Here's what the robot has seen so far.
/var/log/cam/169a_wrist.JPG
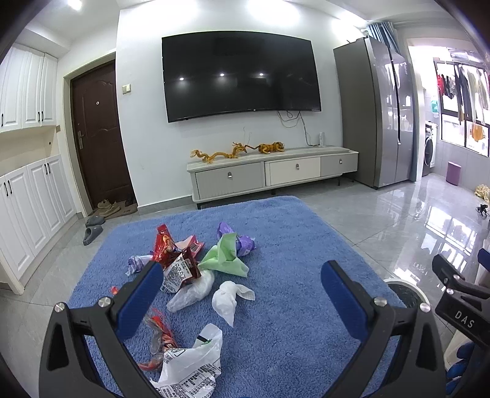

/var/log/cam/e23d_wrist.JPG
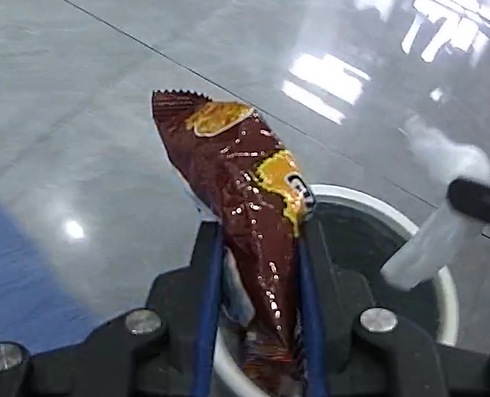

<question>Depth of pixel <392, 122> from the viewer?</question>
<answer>92.8 centimetres.</answer>
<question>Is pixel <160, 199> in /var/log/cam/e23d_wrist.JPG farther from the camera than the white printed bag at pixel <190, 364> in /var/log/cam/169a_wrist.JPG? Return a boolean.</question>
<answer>True</answer>
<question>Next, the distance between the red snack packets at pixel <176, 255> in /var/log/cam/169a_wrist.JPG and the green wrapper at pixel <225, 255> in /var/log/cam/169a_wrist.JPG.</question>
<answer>7.7 centimetres.</answer>
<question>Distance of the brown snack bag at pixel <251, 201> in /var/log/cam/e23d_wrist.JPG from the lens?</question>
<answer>12.2 centimetres.</answer>
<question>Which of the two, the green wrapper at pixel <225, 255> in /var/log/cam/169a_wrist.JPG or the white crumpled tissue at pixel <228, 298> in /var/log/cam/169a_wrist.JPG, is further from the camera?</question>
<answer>The green wrapper.</answer>
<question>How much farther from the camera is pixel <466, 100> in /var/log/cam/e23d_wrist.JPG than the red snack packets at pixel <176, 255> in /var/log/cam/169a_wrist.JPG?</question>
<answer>74.2 centimetres.</answer>
